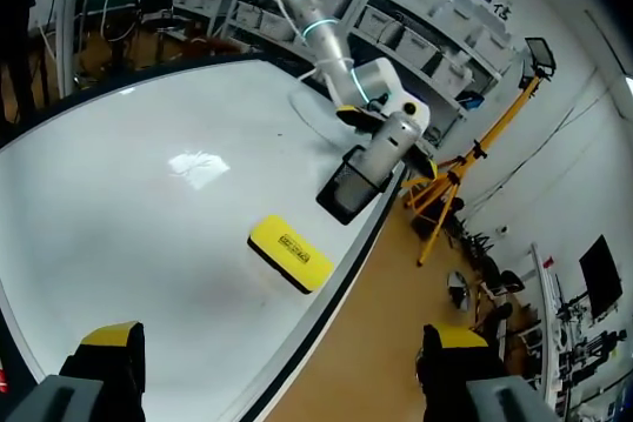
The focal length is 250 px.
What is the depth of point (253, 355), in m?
0.244
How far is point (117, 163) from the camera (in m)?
0.309
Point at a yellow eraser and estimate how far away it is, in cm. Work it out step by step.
Position in the image: (284, 249)
Edges: (258, 226), (322, 282)
Size in the image = sqrt((322 - 258)^2 + (282 - 226)^2) = 85 px
Actual size ≈ 10.8 cm
Depth = focal length * actual size / size in the image = 250 * 10.8 / 85 = 31.8 cm
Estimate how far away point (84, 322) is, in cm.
18.5
